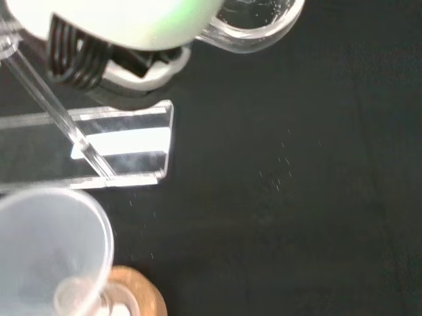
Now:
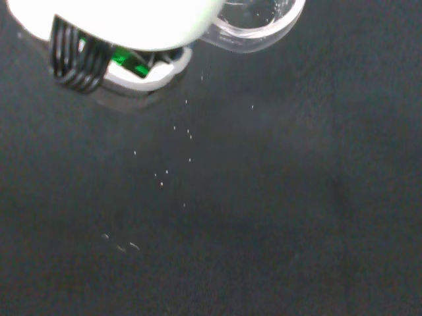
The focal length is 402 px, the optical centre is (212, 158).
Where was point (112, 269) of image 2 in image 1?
[262, 232]
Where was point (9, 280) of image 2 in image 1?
[211, 242]
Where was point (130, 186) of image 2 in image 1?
[263, 192]
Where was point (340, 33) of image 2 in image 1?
[366, 101]
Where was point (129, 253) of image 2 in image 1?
[269, 223]
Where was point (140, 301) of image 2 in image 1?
[280, 245]
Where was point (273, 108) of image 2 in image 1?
[335, 144]
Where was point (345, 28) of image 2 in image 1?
[369, 98]
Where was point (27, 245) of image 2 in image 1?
[216, 226]
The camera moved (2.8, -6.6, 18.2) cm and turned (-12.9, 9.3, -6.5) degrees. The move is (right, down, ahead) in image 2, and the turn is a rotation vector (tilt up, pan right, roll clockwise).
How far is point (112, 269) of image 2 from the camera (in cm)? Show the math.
In image 1: (262, 232)
Lens distortion: small
Without the rotation = (262, 232) rotated by (12.9, -9.3, 6.5) degrees = (193, 142)
Disparity in y = 142 - 269 = -127 px
Pixels from centre = 142 - 158 = -16 px
Depth = (focal length · move down - pixels from centre · move ahead) / disparity = (402 · (-6.6) - (-16) · 18.2) / (-127) = (-2653.2 - (-291.2)) / (-127) = -2362 / (-127) = 18.6 cm
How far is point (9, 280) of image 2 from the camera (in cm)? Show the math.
In image 1: (211, 242)
Lens distortion: small
Without the rotation = (211, 242) rotated by (12.9, -9.3, 6.5) degrees = (141, 146)
Disparity in y = 146 - 280 = -134 px
Pixels from centre = 146 - 158 = -12 px
Depth = (focal length · move down - pixels from centre · move ahead) / disparity = (402 · (-6.6) - (-12) · 18.2) / (-134) = (-2653.2 - (-218.4)) / (-134) = -2434.8 / (-134) = 18.2 cm
